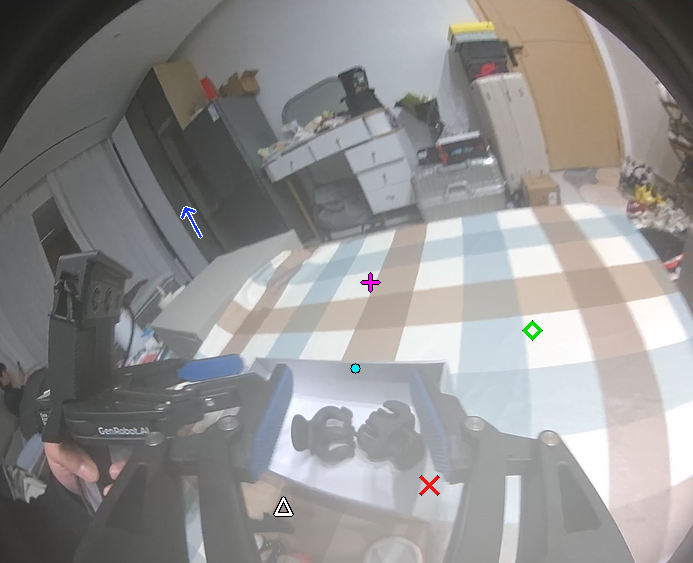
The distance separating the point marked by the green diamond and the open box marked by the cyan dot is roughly 16.7 centimetres.
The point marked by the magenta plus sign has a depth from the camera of 39.4 centimetres.
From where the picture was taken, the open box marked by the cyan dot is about 19.0 centimetres away.
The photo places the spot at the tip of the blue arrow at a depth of 231.7 centimetres.
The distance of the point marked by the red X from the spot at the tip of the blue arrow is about 291.9 centimetres.
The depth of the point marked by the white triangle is 16.1 centimetres.
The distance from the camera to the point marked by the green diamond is 20.2 centimetres.
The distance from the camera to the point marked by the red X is 10.6 centimetres.
